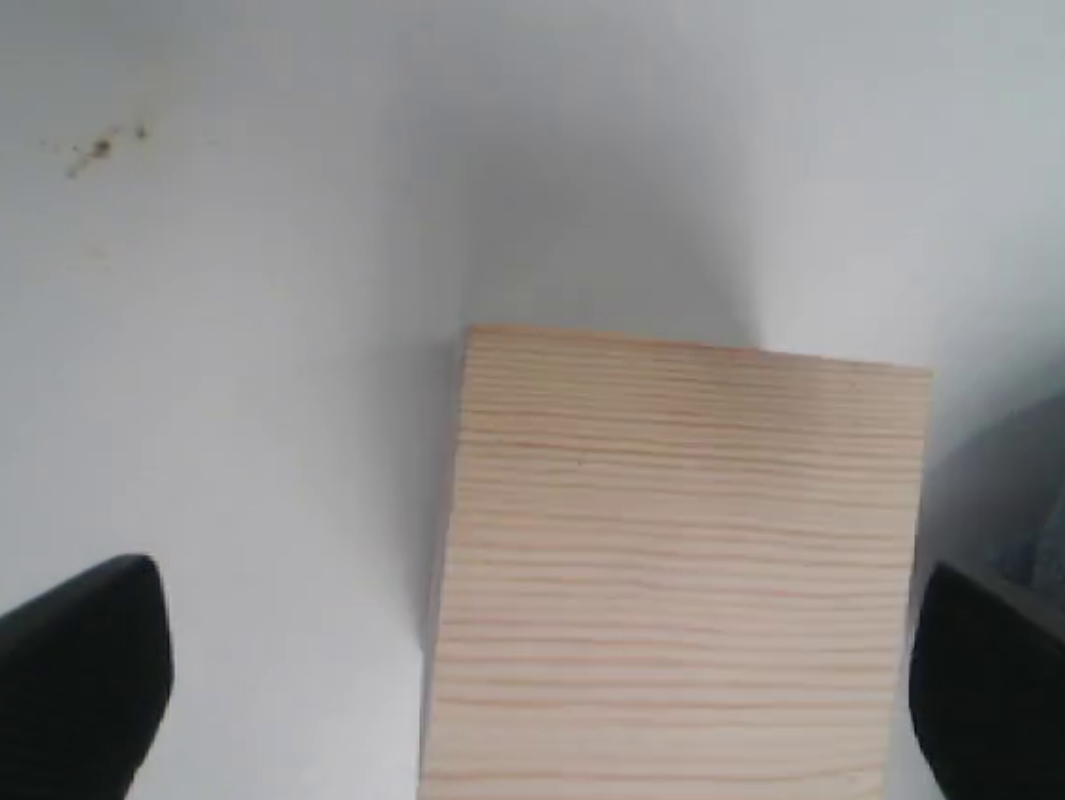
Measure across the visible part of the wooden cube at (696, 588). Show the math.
Real size ≈ 7.6 cm
Opposite edges: (440, 561), (904, 610)
Apparent size = √((904 − 440)² + (610 − 561)²) = 467 px
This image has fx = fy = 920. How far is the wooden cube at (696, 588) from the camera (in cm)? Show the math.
Depth = focal length × real size ÷ apparent size = 920 × 7.6 ÷ 467 = 15.0 cm
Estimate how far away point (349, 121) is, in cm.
22.2
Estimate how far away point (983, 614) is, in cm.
10.5
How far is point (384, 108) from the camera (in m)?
0.223
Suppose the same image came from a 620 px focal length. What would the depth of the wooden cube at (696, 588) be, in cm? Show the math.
Depth = focal length × real size ÷ apparent size = 620 × 7.6 ÷ 467 = 10.1 cm
